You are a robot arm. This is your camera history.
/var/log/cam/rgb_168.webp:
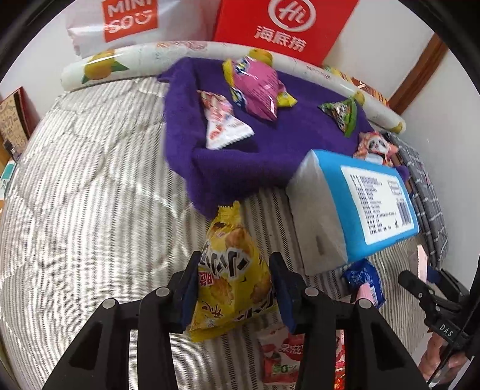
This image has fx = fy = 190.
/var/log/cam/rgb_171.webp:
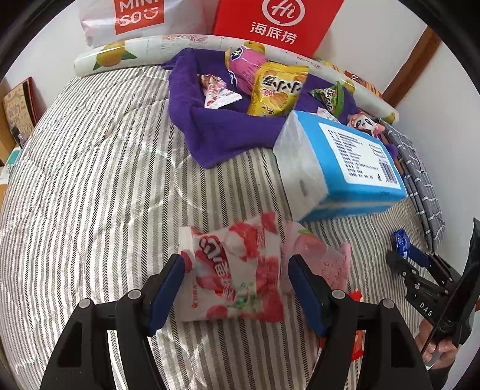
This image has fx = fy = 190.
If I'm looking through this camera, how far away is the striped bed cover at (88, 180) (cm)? About 12.7 cm
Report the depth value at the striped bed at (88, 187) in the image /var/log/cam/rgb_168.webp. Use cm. About 12.8 cm
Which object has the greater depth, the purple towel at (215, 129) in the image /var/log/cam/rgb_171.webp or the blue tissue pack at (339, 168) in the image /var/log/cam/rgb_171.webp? The purple towel
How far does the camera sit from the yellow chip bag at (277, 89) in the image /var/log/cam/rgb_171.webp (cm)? About 16.1 cm
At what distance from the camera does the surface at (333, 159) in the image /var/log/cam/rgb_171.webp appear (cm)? About 12.9 cm
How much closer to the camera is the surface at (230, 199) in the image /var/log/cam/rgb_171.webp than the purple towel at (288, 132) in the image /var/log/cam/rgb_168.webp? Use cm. 6.6 cm
